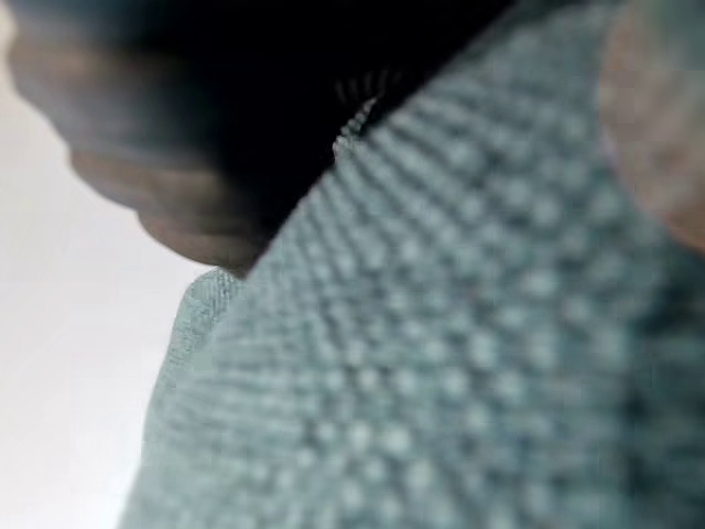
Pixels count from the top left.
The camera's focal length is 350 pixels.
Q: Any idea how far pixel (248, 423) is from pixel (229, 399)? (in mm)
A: 8 mm
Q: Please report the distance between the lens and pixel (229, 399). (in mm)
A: 70 mm
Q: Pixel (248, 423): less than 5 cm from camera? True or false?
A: False
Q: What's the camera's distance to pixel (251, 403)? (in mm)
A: 65 mm
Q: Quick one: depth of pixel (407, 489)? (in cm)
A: 4.6 cm
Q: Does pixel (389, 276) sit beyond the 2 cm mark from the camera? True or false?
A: True
